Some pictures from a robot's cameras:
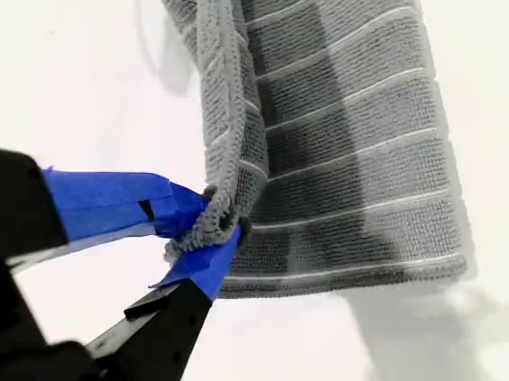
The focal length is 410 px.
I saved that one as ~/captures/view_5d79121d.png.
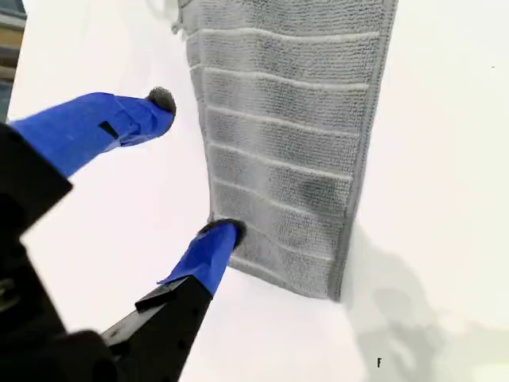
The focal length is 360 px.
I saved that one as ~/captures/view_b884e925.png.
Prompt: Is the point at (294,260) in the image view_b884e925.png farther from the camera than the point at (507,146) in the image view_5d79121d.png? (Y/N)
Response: Y.

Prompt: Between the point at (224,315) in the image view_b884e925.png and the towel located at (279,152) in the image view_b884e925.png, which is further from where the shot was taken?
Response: point at (224,315) in the image view_b884e925.png

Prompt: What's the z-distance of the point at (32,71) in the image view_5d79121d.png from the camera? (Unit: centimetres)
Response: 26.6

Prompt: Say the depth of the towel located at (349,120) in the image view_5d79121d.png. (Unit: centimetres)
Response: 16.6

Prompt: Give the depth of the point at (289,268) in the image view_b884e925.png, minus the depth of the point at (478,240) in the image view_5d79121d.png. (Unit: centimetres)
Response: 4.7

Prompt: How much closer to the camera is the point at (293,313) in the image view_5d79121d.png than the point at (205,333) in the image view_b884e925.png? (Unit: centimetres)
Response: 5.7

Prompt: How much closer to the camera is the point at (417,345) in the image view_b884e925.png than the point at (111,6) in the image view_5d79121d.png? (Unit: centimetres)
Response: 5.7

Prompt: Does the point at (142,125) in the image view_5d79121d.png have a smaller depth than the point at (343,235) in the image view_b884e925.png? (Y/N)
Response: N.

